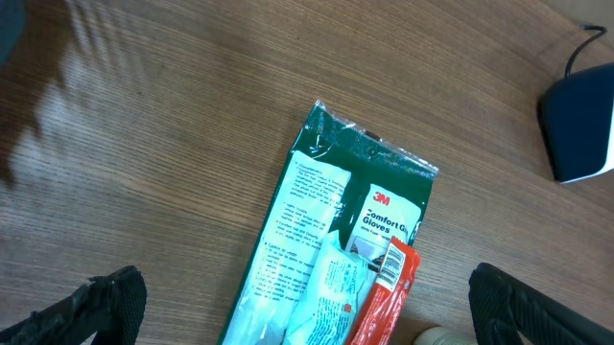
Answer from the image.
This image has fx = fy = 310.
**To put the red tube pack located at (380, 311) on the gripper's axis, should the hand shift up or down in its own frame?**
Down

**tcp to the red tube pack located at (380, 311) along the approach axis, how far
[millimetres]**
81 mm

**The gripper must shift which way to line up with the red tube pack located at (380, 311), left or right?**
Right

